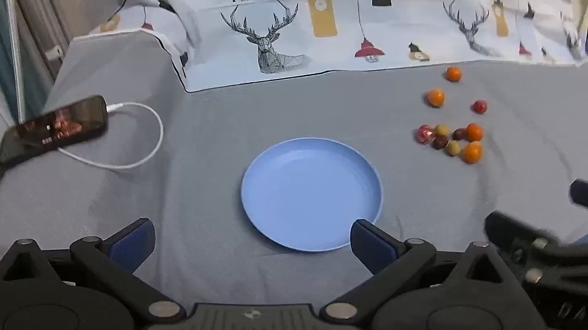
[request] 8 cm wide hole, the blue plate @ (305,192) pass or not
[reply] No
[request] Distance from camera: which is greater, the red fruit @ (481,105) or the blue plate @ (305,192)?
[reply] The red fruit lies farther out.
[request] Estimate the real-world distance between the phone @ (82,120) and the orange @ (474,131). Report lengths in cm. Roughly is fine.
[reply] 63 cm or so.
[request] hey which is further back, the orange @ (474,131) or the phone @ (82,120)
[reply] The more distant is the orange.
